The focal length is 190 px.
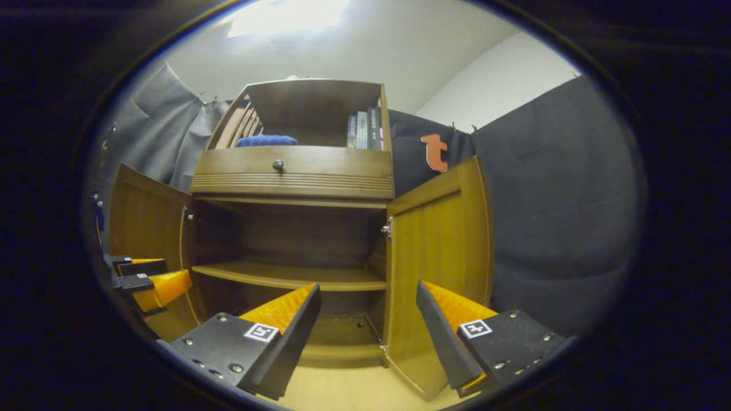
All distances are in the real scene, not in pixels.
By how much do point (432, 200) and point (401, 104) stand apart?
255.9 centimetres

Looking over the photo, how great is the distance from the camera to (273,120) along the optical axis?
2.414 feet

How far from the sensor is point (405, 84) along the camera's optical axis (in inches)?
69.35

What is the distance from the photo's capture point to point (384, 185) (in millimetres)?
432

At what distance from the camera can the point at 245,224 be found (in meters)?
0.65

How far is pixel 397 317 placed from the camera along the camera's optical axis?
0.34m

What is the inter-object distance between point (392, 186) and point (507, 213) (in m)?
0.81

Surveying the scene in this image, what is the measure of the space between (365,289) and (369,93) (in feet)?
2.63

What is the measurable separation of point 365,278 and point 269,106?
897 millimetres

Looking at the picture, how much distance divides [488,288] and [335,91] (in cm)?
83.6

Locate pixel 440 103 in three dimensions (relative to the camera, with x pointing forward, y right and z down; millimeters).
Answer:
(1716, 892, -1447)

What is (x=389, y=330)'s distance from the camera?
359mm

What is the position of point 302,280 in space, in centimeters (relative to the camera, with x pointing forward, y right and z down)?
(43.1, -16.8, 21.1)

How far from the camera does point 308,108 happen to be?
69.3 cm

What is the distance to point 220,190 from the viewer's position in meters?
0.34

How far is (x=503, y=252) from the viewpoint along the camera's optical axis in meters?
0.77

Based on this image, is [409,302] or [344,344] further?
[344,344]

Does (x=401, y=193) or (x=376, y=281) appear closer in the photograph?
(x=376, y=281)

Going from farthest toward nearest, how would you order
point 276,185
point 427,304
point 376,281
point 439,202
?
point 376,281 > point 276,185 > point 439,202 > point 427,304

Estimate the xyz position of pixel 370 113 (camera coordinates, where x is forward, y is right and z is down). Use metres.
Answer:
(0.621, 0.019, -0.426)

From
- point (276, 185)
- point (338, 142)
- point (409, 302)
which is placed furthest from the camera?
point (338, 142)

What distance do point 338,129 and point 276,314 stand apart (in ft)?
3.15
